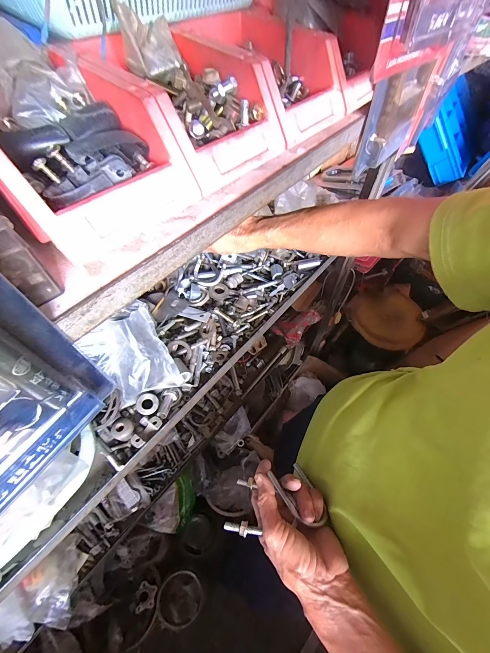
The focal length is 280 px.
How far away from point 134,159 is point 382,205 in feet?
0.807

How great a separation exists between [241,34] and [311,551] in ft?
1.812

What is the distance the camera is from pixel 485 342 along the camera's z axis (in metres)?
0.200

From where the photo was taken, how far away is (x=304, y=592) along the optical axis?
0.751 ft

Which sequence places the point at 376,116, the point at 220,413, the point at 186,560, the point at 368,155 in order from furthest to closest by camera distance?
the point at 186,560 → the point at 220,413 → the point at 368,155 → the point at 376,116

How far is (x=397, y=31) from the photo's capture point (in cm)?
27.7

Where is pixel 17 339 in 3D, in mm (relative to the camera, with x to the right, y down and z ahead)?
(-118, 9, 160)

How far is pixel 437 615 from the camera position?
0.634 ft

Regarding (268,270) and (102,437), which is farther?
(268,270)

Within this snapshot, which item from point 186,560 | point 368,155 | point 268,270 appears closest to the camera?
point 368,155

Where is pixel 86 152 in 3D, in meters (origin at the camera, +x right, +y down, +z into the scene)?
(-0.098, -0.108, 0.197)

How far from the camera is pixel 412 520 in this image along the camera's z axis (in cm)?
23.9

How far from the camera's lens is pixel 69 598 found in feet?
1.515

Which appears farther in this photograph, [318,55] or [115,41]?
[318,55]

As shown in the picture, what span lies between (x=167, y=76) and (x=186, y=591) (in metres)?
1.043

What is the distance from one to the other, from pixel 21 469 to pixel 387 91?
51.8 cm

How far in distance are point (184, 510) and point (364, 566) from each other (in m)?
0.581

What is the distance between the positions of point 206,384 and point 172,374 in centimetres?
5.6

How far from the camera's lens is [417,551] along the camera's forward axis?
224mm

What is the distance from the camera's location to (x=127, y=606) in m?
0.749

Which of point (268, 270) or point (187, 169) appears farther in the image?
point (268, 270)

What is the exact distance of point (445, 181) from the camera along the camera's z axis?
36.16 inches

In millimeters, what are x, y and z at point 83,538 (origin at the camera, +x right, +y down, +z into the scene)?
(-290, 389, 513)
